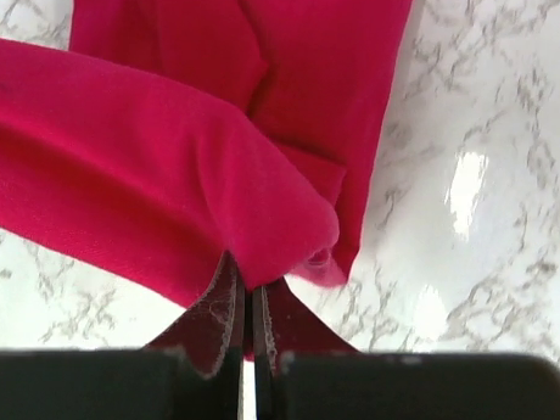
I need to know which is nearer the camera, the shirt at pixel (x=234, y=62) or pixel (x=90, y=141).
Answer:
Pixel (x=90, y=141).
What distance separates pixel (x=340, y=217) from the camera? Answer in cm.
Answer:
Approx. 24.2 cm.
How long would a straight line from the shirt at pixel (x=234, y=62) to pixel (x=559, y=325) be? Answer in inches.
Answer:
Approx. 8.2 in.
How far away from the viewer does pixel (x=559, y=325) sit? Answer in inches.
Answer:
Approx. 9.7 in.
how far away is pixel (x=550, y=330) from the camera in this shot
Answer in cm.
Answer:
Approx. 24.7 cm.
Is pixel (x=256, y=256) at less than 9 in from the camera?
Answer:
Yes.
